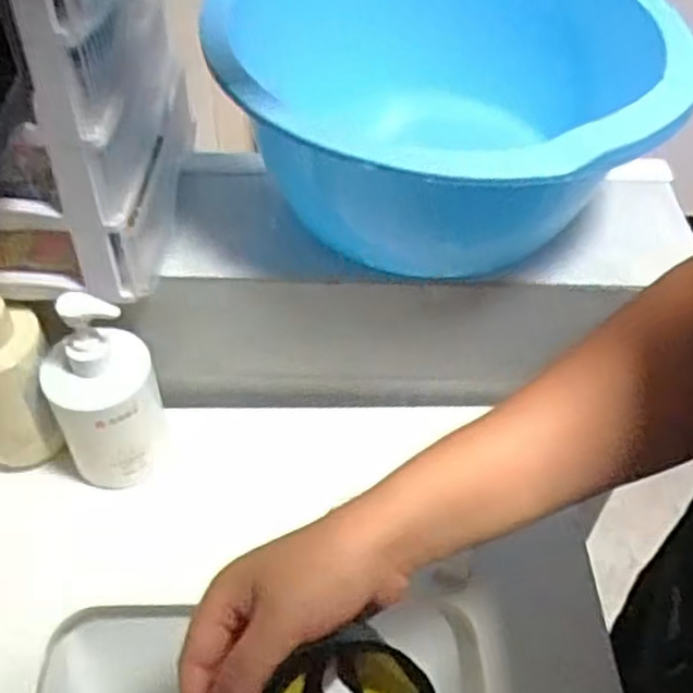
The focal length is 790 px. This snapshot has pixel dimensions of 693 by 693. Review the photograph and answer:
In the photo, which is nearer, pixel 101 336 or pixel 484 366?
pixel 101 336

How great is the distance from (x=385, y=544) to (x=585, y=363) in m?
0.138

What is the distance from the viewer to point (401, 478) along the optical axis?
0.406 meters

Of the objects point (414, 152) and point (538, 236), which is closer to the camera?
point (538, 236)

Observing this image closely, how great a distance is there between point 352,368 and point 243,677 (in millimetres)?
328

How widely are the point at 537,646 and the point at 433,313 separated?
0.833 feet

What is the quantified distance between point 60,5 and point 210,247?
0.225 metres

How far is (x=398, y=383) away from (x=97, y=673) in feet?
1.082

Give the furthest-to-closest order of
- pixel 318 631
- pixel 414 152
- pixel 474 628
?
pixel 414 152, pixel 474 628, pixel 318 631

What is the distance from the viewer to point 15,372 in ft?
1.869

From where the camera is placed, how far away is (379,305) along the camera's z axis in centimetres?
61.6

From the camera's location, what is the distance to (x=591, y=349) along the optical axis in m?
0.410

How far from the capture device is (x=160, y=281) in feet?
1.928

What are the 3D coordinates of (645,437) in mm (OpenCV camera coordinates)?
(157, 48, 413)

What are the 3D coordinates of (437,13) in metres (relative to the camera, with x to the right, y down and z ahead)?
(0.084, -0.308, 0.727)

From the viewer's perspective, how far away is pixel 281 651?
376 mm

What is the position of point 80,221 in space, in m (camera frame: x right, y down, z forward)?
(-0.177, -0.083, 0.523)

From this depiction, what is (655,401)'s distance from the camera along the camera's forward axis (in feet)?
1.332

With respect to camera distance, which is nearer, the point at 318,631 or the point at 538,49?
the point at 318,631

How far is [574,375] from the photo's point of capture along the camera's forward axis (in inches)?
16.03

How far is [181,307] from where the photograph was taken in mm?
602

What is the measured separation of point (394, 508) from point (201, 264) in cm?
28.6

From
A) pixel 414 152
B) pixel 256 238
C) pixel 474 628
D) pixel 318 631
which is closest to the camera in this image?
pixel 318 631
